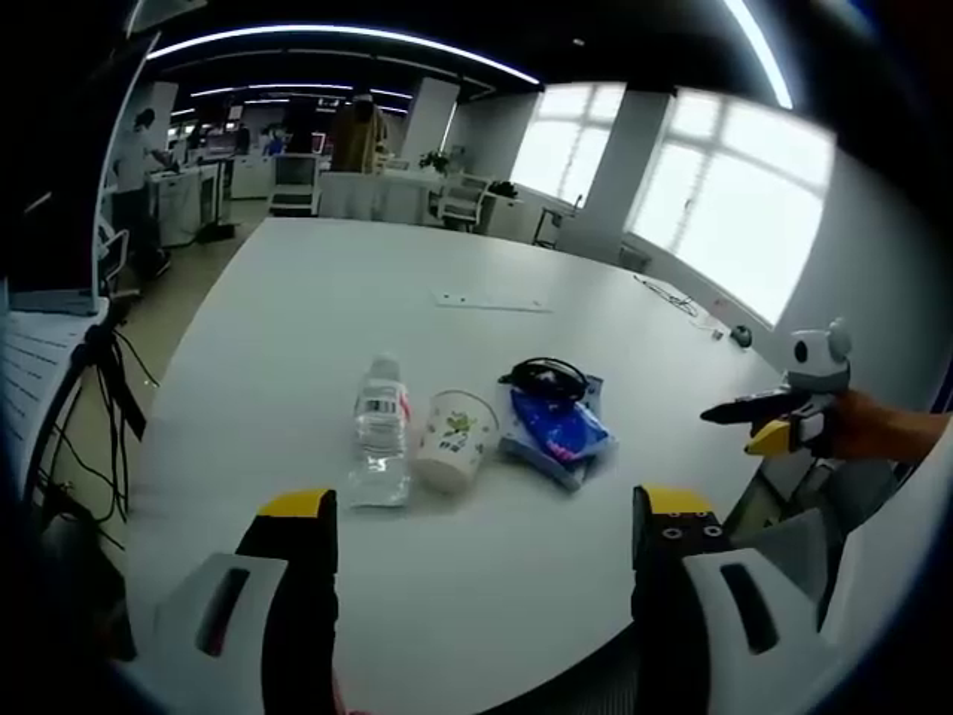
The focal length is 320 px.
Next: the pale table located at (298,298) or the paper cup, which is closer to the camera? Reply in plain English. Comparing the pale table and the paper cup, the smaller distance from the camera belongs to the paper cup.
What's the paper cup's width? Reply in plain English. The width across the paper cup works out to 59 millimetres.
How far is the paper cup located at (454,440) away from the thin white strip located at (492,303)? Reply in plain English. distance from the paper cup to the thin white strip is roughly 435 millimetres
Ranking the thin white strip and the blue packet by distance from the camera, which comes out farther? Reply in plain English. As for the thin white strip and the blue packet, the farther away is the thin white strip.
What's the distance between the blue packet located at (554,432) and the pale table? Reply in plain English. The actual distance between the blue packet and the pale table is close to 455 millimetres.
